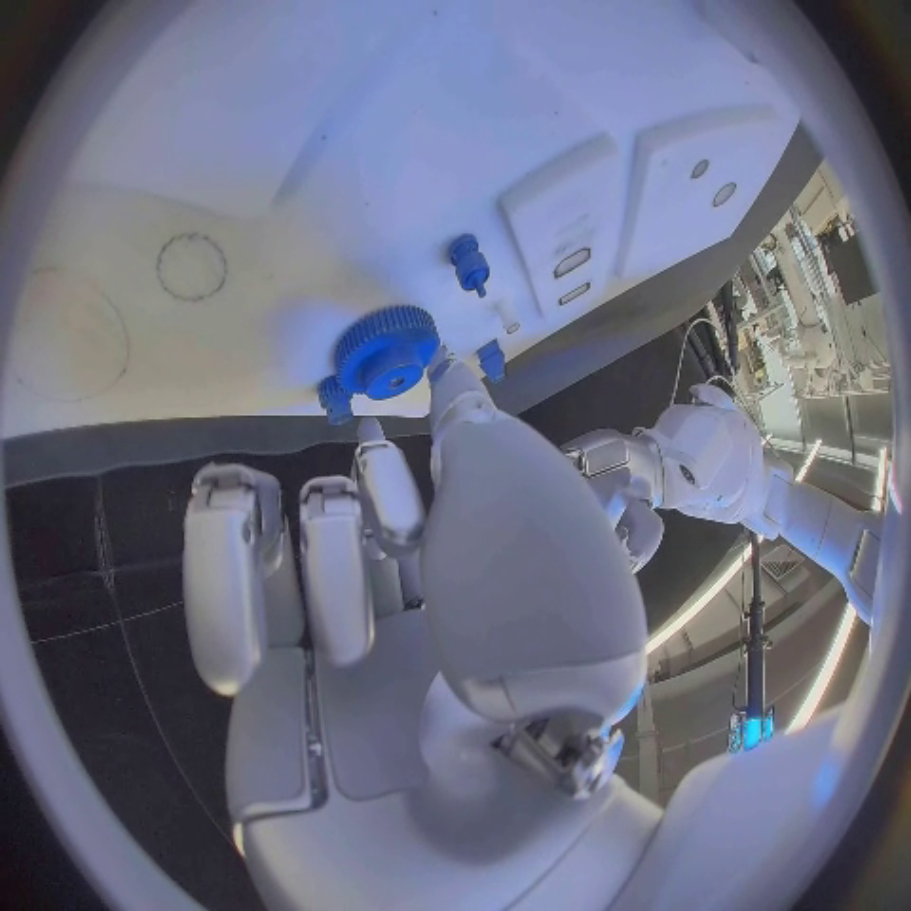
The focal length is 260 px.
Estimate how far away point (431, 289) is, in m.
0.119
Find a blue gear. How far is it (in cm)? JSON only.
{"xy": [388, 352], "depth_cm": 12.7}
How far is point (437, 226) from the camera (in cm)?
8.5
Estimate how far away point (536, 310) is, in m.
0.176
